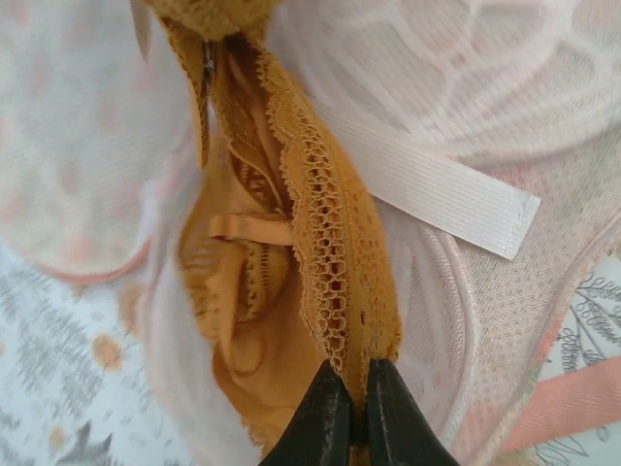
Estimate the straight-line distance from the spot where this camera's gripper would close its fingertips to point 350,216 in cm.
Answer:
3.8

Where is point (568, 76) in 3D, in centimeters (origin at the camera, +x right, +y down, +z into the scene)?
(8.7, -5.3, 13.3)

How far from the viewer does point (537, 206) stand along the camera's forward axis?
0.136 metres

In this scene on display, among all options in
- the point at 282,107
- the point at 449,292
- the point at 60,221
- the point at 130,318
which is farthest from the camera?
the point at 60,221

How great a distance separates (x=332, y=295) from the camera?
0.295 feet

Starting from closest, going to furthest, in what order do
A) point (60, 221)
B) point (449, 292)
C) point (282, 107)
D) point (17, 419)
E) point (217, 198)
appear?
point (282, 107), point (449, 292), point (217, 198), point (60, 221), point (17, 419)

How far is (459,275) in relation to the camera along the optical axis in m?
0.142

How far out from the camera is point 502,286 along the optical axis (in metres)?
0.143

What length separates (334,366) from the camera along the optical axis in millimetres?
83

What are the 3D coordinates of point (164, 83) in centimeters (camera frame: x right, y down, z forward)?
(-7.7, -8.0, 23.0)

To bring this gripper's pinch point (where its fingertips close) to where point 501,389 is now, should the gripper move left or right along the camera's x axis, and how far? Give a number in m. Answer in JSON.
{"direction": "right", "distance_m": 0.056}

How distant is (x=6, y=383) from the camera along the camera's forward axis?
0.312 m

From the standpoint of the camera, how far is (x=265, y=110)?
0.447ft

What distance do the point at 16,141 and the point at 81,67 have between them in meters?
0.076

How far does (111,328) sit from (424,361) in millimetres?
191

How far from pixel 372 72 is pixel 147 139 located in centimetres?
13.2

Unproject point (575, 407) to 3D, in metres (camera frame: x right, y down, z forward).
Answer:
(0.098, 0.065, 0.146)

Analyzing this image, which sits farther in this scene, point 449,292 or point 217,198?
point 217,198

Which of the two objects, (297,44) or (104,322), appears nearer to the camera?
(297,44)

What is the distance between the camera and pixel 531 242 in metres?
0.139

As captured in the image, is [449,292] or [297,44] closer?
[449,292]

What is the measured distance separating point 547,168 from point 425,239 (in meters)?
0.048

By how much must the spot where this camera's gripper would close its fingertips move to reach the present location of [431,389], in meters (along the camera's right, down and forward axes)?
(0.034, 0.024, 0.059)

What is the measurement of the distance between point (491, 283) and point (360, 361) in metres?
0.081

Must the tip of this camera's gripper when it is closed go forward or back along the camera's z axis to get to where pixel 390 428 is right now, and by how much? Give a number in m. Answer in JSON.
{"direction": "back", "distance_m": 0.033}

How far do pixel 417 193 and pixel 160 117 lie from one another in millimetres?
154

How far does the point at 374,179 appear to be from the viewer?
15.4 cm
